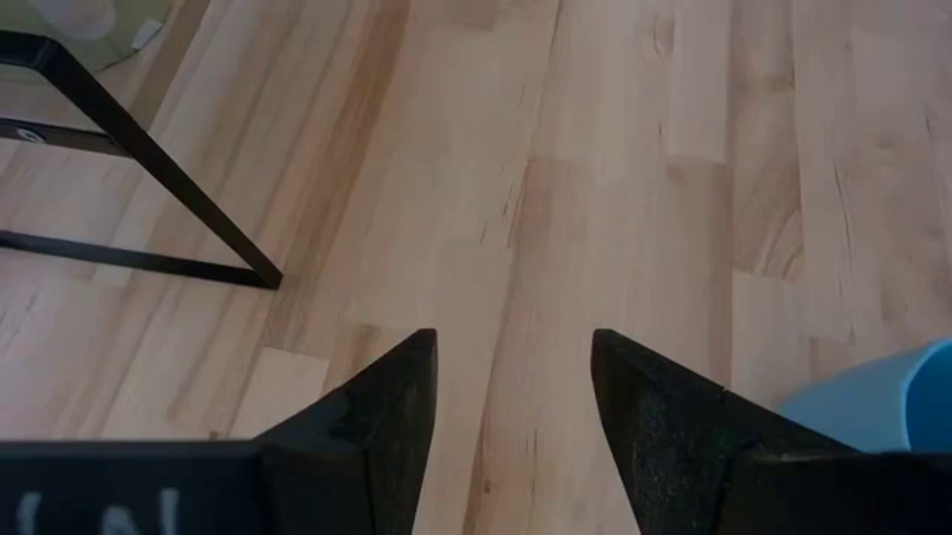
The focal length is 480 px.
fingertips to the dark metal frame bar at (34,52) along approach axis	0.050 m
Vertical direction from the gripper's centerline to the dark metal frame bar at (34,52) in wrist view	up
the blue mug left/right of gripper	right
